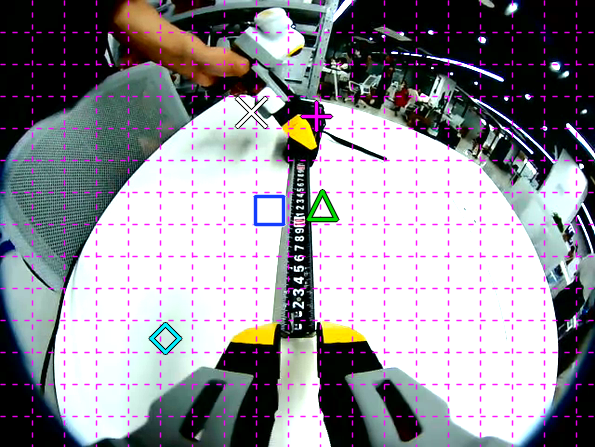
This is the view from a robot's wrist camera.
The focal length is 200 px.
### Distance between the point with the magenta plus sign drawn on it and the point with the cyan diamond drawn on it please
They're about 0.292 m apart.

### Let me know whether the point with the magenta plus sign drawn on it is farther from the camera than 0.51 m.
no

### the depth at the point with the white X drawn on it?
Approximately 0.407 m.

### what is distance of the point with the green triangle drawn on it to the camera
About 0.225 m from the camera.

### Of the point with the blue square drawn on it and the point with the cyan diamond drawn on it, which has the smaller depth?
The point with the cyan diamond drawn on it is nearer.

